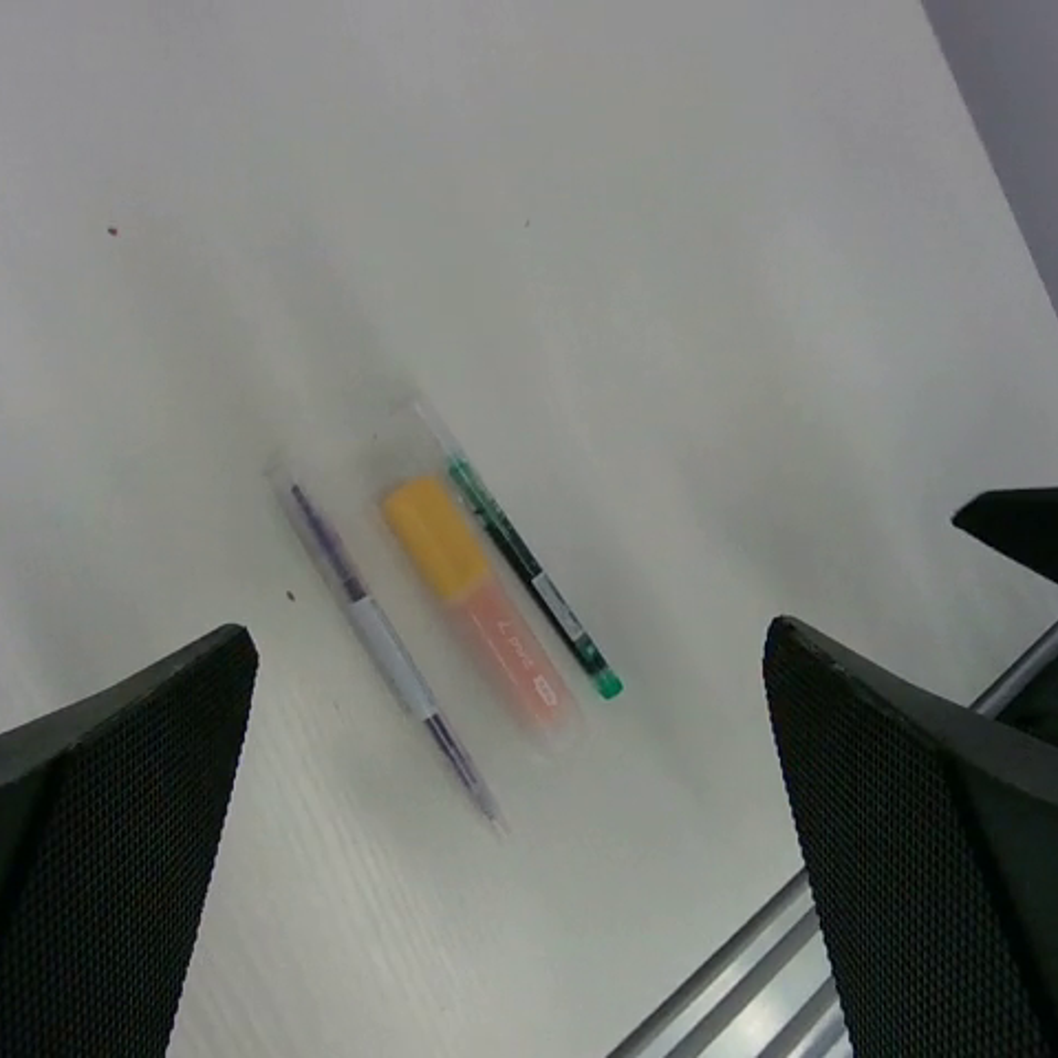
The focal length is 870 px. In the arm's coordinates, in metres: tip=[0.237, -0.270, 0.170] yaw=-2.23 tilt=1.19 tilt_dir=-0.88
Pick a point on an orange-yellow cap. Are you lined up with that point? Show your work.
Orange-yellow cap: pixel (424, 519)
Going straight down, the gripper lands at: (273, 695)
Error right in the picture ≈ 0.045 m
Error up in the picture ≈ 0.063 m
Picture right, in the arm's axes = (cos(yaw), sin(yaw)) = (cos(-2.23), sin(-2.23)) = (-0.612, -0.790)
Picture up, in the arm's axes = (-sin(yaw), cos(yaw)) = (0.790, -0.612)
Move = error right × picture right + error up × picture up = 0.045 × (-0.612, -0.790) + 0.063 × (0.790, -0.612) = (0.022, -0.074) m
Goal = tip + move = (0.237, -0.270) + (0.022, -0.074) = (0.259, -0.344) m
Distance to move = √(0.022² + (-0.074)²) = 0.077 m
Lined up (within 0.02 m)? 0.077 ≥ 0.02, so no
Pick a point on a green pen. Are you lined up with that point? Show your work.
Green pen: pixel (488, 512)
Going straight down, the gripper lands at: (273, 695)
Error right in the picture ≈ 0.075 m
Error up in the picture ≈ 0.072 m
Picture right, in the arm's axes = (cos(yaw), sin(yaw)) = (cos(-2.23), sin(-2.23)) = (-0.612, -0.790)
Picture up, in the arm's axes = (-sin(yaw), cos(yaw)) = (0.790, -0.612)
Move = error right × picture right + error up × picture up = 0.075 × (-0.612, -0.790) + 0.072 × (0.790, -0.612) = (0.011, -0.103) m
Goal = tip + move = (0.237, -0.270) + (0.011, -0.103) = (0.248, -0.373) m
Distance to move = √(0.011² + (-0.103)²) = 0.104 m
Lined up (within 0.02 m)? 0.104 ≥ 0.02, so no
